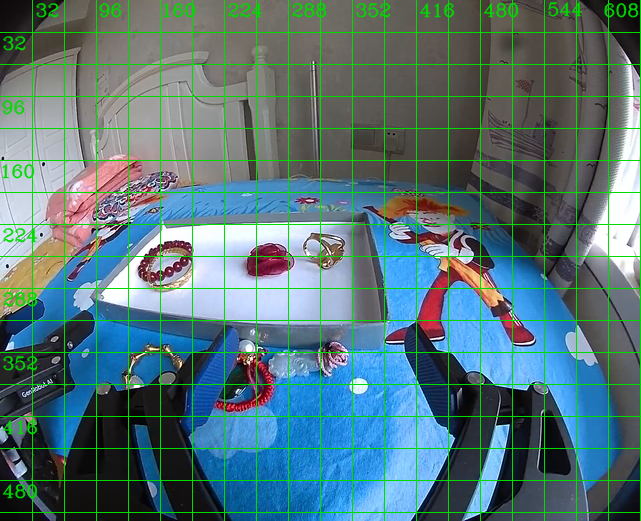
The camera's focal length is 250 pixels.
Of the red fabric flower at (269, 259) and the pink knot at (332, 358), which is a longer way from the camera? red fabric flower
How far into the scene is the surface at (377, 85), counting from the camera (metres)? 0.604
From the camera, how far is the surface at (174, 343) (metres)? 0.178
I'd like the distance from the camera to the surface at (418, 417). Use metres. 0.128
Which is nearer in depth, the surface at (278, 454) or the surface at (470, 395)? surface at (470, 395)
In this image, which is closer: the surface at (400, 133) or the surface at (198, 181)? surface at (400, 133)
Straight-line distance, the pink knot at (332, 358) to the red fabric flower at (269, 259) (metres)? 0.119
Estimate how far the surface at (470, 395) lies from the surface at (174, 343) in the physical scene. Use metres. 0.211
